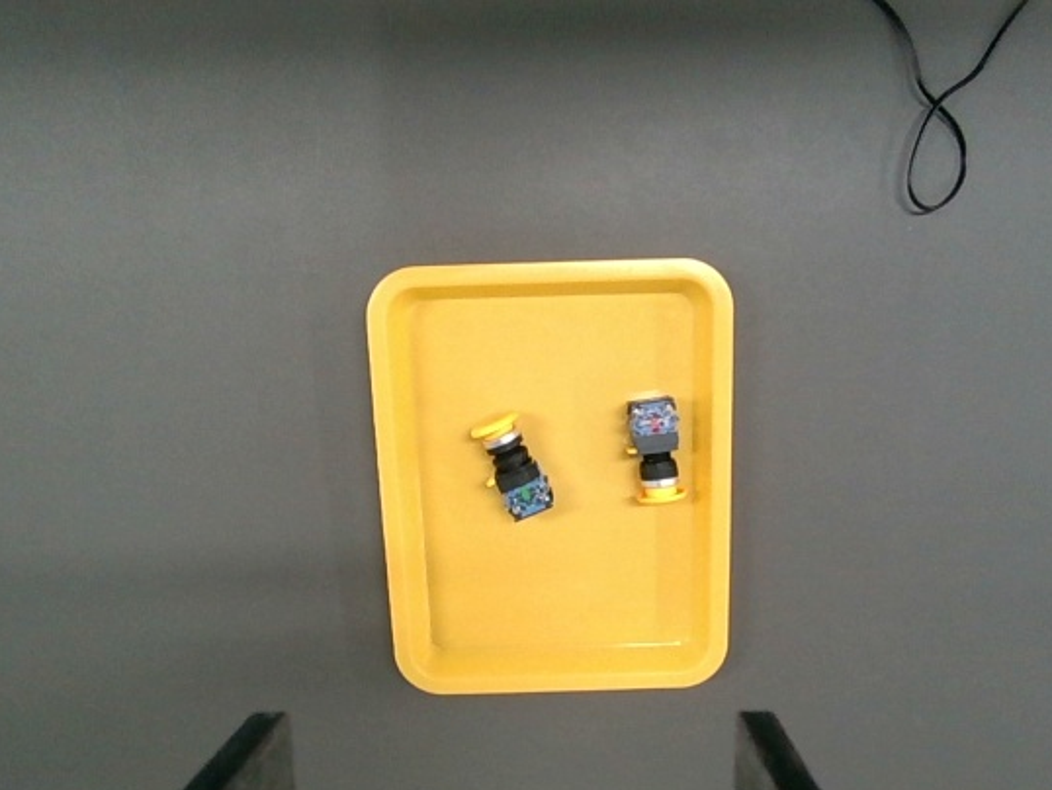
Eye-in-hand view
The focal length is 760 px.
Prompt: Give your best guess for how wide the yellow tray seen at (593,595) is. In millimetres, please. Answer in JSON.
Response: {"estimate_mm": 265}

